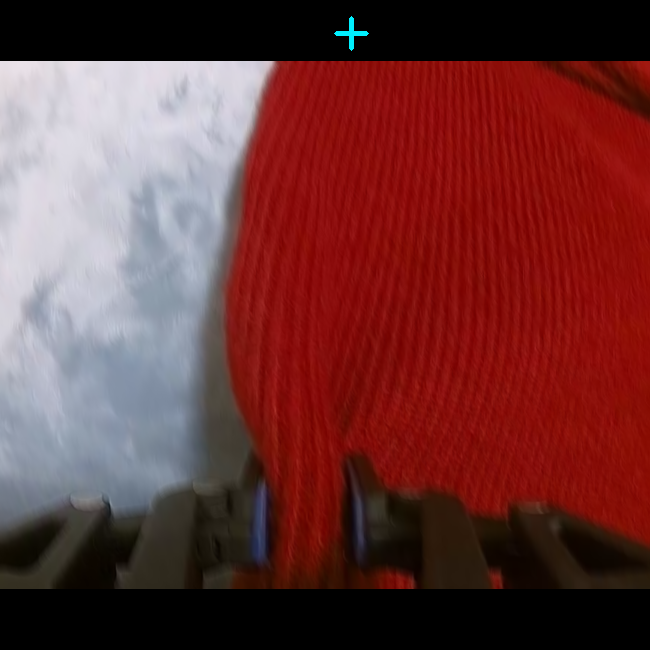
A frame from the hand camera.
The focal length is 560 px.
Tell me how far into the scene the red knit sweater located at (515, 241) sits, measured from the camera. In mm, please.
Around 229 mm.
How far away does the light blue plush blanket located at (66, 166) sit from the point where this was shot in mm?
Around 217 mm.
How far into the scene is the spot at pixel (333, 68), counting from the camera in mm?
Around 254 mm.
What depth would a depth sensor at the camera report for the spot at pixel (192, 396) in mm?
Around 192 mm.
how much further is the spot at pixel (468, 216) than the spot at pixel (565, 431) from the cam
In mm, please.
Around 37 mm.
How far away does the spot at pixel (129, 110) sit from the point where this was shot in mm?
Around 240 mm.
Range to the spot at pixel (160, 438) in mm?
Around 182 mm.
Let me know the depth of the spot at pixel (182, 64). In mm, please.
Around 261 mm.
